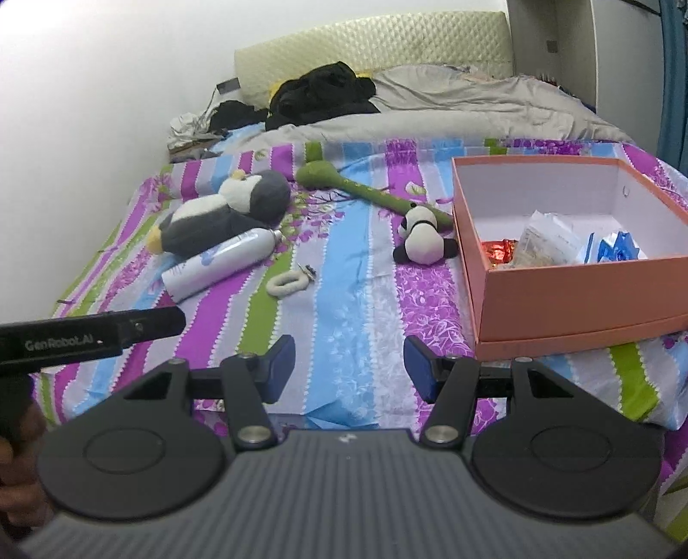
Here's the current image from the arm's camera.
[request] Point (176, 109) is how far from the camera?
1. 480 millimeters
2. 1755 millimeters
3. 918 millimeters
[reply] 2
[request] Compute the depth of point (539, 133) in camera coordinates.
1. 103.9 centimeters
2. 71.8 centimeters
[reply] 2
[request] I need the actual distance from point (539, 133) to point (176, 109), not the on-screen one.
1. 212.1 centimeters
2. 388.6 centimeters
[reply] 1
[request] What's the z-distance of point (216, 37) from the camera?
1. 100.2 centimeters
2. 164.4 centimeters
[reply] 2
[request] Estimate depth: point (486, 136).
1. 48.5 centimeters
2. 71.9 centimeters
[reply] 2
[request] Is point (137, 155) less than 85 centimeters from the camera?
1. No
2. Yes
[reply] 1
